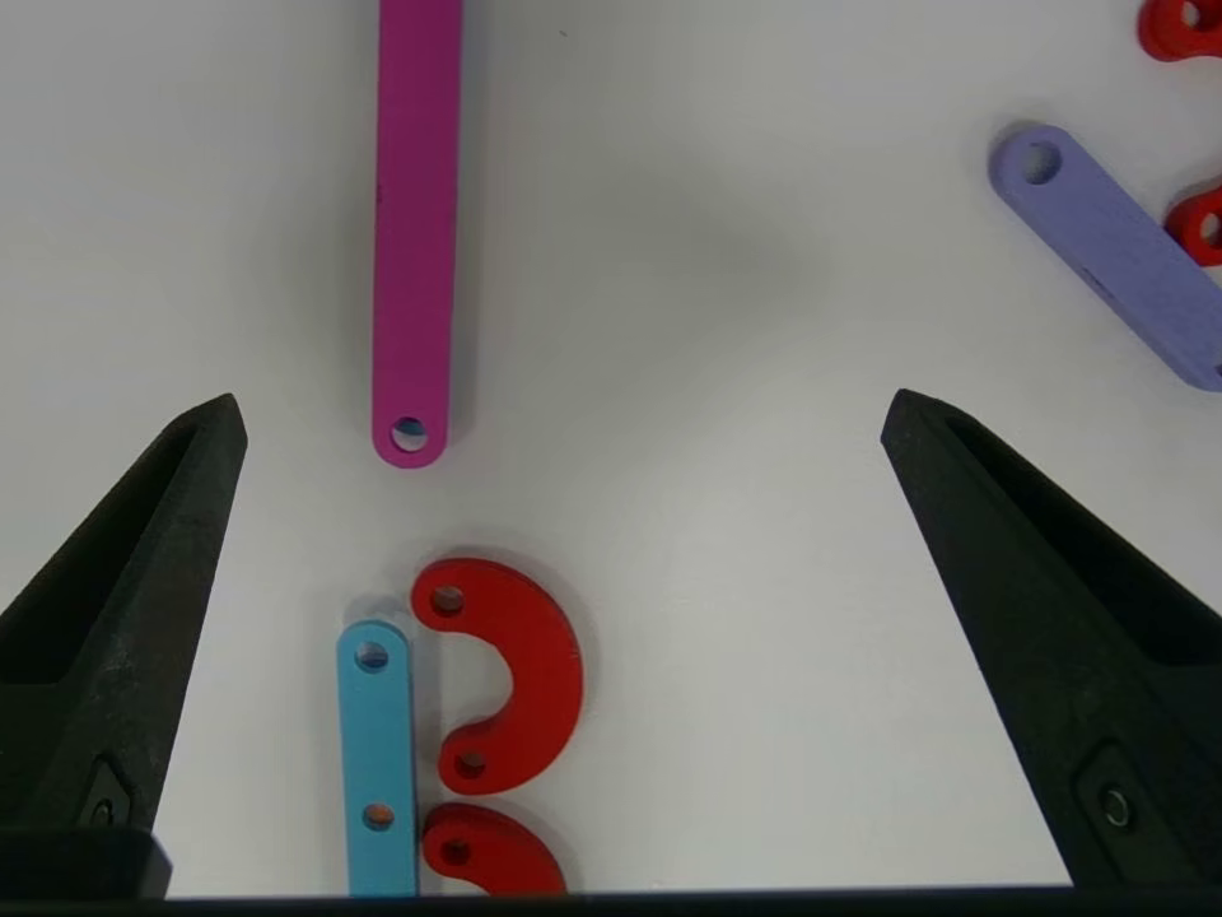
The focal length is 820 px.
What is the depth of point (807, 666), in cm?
23.3
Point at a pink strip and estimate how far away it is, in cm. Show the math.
Position in the image: (416, 229)
Endpoints: (375, 233), (456, 234)
Size in pixels = √((456 - 375)² + (234 - 233)²) = 81 px
Physical size ≈ 2.0 cm
Distance from the camera = focal length · physical size / size in pixels = 820 · 2.0 / 81 = 20.2 cm
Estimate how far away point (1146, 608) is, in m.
0.081
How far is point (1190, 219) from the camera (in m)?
0.201
